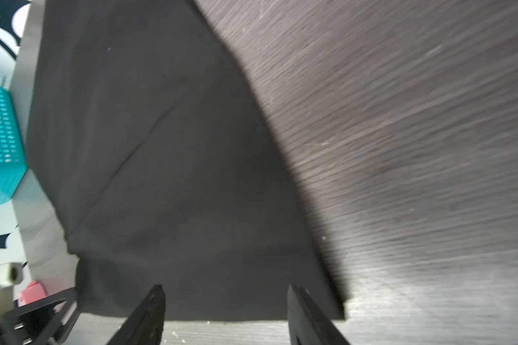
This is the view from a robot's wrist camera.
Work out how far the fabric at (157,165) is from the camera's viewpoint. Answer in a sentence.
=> The z-distance from the camera to the fabric is 21.6 cm.
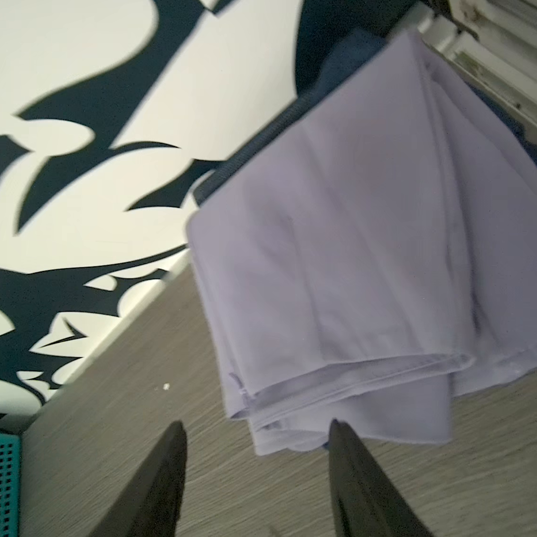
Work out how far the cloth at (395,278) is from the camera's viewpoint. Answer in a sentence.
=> The z-distance from the camera to the cloth at (395,278) is 16.8 cm.
